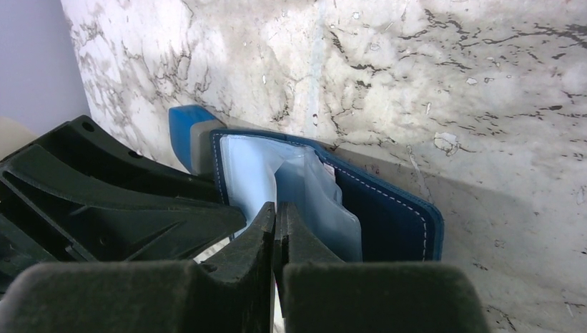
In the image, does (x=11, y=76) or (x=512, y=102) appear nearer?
(x=512, y=102)

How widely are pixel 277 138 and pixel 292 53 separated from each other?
0.153ft

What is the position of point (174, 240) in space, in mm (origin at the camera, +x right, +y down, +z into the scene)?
(-72, 45, 188)

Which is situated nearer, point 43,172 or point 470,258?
point 470,258

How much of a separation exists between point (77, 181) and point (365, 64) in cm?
15.7

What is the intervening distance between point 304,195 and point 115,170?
0.13m

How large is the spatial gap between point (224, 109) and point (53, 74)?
0.48m

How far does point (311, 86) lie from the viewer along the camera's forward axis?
0.14 metres

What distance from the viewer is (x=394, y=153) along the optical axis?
0.401 feet

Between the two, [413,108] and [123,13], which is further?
[123,13]

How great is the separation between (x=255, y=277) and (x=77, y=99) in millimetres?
622

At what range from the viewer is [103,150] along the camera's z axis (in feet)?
0.63

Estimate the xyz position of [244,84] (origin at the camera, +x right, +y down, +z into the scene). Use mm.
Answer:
(-29, -48, 182)

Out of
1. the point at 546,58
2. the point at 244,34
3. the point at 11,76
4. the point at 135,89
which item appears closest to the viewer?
the point at 546,58

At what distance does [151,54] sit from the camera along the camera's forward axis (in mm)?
267

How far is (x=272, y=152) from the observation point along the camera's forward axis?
0.17 m

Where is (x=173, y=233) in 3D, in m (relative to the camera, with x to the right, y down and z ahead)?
(-0.072, 0.041, 0.186)

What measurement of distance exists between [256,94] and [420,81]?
0.313 ft

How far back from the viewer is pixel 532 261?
0.10 meters

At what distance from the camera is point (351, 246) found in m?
0.13

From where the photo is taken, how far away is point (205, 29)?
19.5 cm

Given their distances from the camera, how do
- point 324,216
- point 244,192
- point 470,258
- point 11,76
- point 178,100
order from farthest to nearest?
point 11,76 > point 178,100 > point 244,192 > point 324,216 > point 470,258

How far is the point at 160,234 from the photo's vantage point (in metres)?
0.18
